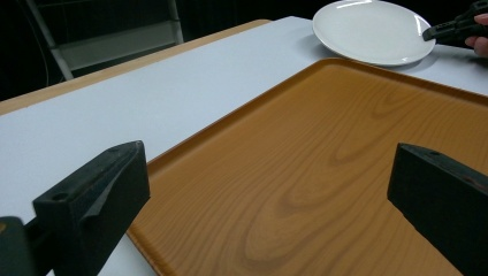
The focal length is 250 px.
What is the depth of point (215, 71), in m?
0.404
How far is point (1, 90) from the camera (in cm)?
129.6
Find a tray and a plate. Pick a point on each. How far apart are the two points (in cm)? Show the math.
Tray: at (322, 167), depth ≈ 23.4 cm
Plate: at (373, 30), depth ≈ 45.9 cm
Difference in the image plane ≈ 28.1 cm
Depth difference = 45.9 - 23.4 = 22.5 cm
Total distance = sqrt(difference in the image plane^2 + depth difference^2) = sqrt(28.1^2 + 22.5^2) = 36.0 cm
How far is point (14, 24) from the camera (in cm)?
126.5
